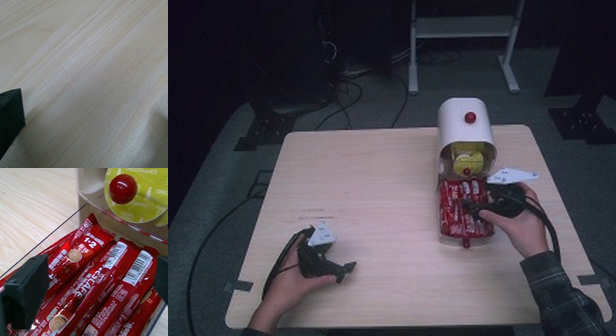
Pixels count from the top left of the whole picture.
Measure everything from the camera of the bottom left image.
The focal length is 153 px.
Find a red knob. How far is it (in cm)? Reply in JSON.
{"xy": [122, 188], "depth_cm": 9.0}
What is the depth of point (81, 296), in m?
0.125
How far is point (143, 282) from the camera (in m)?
0.123
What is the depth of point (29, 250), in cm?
23.8
